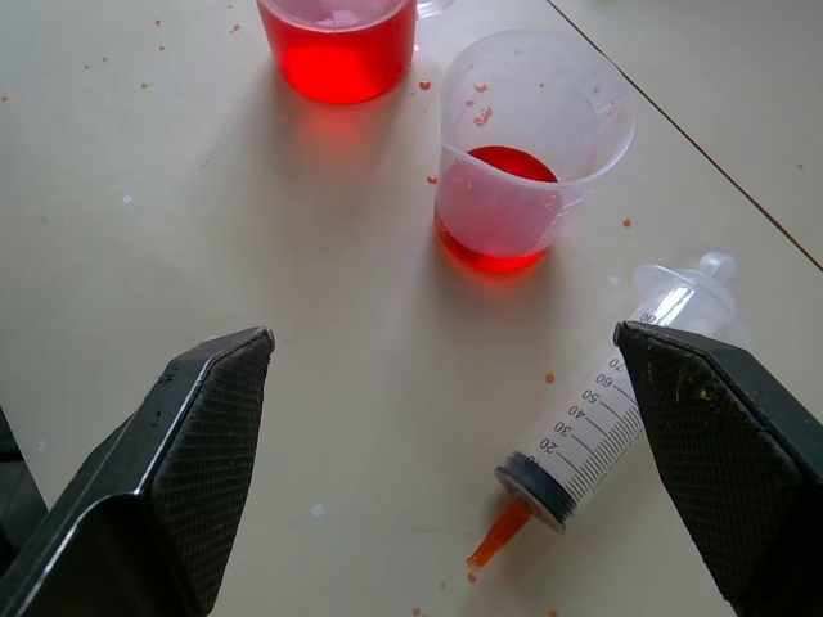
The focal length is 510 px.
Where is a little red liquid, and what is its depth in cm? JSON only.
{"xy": [336, 64], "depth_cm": 26.9}
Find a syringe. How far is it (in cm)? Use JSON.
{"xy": [572, 446], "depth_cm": 20.8}
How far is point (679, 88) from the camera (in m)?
0.317
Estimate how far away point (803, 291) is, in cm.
26.8
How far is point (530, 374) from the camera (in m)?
0.248
